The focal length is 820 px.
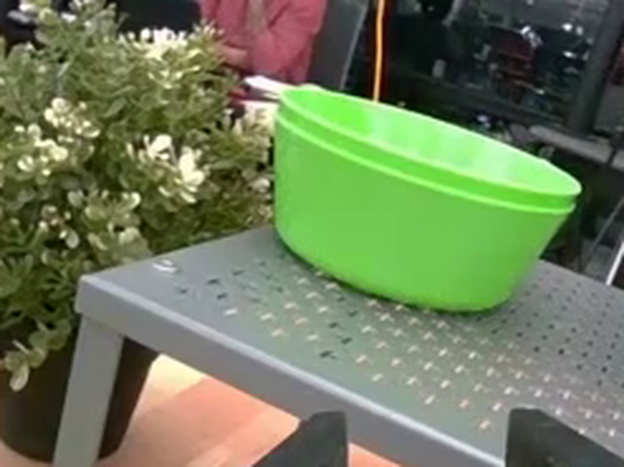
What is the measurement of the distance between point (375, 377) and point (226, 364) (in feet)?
0.14

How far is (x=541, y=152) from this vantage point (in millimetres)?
1297

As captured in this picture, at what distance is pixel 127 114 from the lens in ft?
1.10

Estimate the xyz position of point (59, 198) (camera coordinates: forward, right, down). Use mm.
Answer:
(324, -98, -13)

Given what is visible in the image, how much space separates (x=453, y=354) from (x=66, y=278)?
163 millimetres

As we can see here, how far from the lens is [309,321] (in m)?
0.25

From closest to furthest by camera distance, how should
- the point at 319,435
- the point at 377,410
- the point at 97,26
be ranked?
the point at 319,435 → the point at 377,410 → the point at 97,26

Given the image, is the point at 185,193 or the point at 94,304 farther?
the point at 185,193

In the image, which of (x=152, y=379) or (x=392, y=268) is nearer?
(x=392, y=268)

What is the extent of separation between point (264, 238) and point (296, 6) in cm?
199.6

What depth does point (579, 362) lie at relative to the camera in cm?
27.5

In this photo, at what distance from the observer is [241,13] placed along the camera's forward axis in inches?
88.27

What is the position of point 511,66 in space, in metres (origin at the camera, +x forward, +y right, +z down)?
(2.933, 0.708, -0.584)

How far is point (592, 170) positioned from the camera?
1250mm

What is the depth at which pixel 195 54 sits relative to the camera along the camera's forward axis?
361 millimetres

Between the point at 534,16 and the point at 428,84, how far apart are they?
43.3cm

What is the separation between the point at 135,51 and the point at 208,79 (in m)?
0.03

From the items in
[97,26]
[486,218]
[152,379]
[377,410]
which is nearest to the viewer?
[377,410]

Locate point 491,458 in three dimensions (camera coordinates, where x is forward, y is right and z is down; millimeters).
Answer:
(196, 44, 55)

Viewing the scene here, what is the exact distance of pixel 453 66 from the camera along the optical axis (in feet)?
9.83

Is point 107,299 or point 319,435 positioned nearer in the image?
point 319,435

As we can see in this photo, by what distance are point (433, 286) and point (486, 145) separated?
0.10m

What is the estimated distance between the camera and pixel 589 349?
0.948 feet
